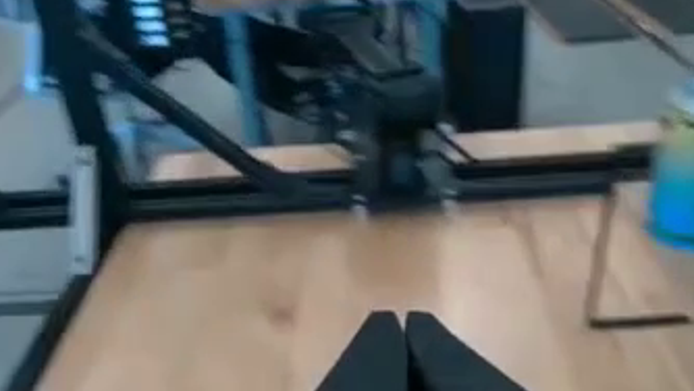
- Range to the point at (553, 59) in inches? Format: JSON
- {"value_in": 139.7}
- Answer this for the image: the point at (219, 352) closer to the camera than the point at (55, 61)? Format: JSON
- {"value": true}
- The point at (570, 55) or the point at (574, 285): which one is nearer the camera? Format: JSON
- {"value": "point at (574, 285)"}
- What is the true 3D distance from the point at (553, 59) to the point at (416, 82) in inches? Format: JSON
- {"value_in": 117.7}
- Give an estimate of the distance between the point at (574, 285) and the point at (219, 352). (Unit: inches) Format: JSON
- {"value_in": 13.9}
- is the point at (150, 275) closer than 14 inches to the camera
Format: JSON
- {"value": false}
